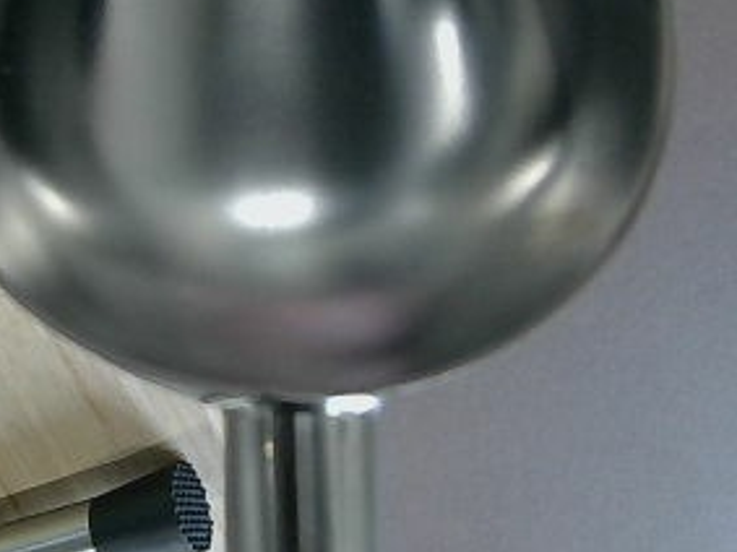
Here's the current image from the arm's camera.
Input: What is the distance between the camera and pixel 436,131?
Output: About 11.9cm.
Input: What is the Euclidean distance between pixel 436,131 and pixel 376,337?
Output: About 2.3cm.
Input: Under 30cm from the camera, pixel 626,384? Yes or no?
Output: No.
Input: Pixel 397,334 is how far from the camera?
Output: About 12.8cm.
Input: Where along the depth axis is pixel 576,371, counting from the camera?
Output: About 43.1cm.
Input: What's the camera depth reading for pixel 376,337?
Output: About 12.7cm.
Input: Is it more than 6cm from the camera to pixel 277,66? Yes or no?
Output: Yes.
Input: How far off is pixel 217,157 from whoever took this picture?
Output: About 11.3cm.
